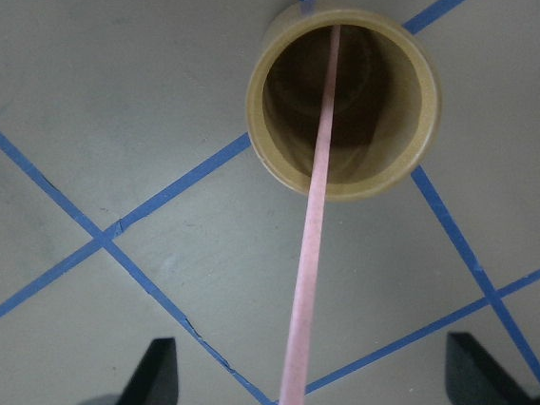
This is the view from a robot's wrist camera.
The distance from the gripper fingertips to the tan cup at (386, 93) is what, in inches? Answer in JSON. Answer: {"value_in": 6}
